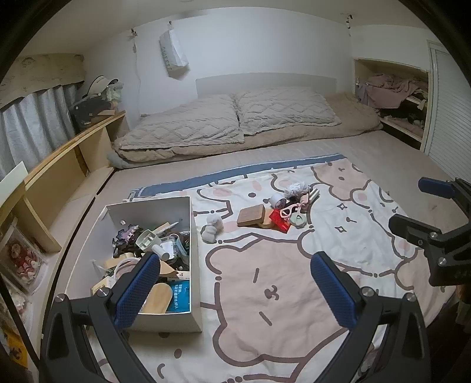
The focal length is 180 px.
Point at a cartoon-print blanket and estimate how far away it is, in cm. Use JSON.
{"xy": [270, 325], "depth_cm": 27.0}
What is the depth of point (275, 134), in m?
0.94
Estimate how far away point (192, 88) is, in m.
1.05
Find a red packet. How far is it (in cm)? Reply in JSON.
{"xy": [277, 220], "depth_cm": 46.1}
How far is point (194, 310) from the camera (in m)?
0.24
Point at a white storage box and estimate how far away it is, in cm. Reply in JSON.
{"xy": [151, 213], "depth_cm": 45.8}
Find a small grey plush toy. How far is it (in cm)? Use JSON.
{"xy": [215, 226], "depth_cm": 46.5}
